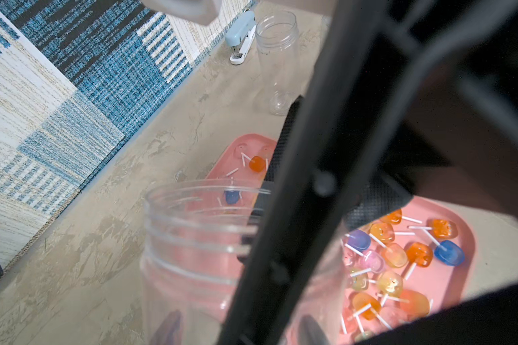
Q: How far is the jar located at (278, 32) from the fingertips, broken down into sideways, up-down and forward-back? Use cm.
A: right by 4.7, then up by 13.1, then forward by 28.1
Q: How far ahead of your fingertips is the pink tray located at (439, 280), counting only the way the gripper faces? Use cm. Just the number.
A: 9.9
Q: What lateral offset separates the pink tray located at (439, 280) from the gripper's fingertips? Use cm.
A: right by 19.3
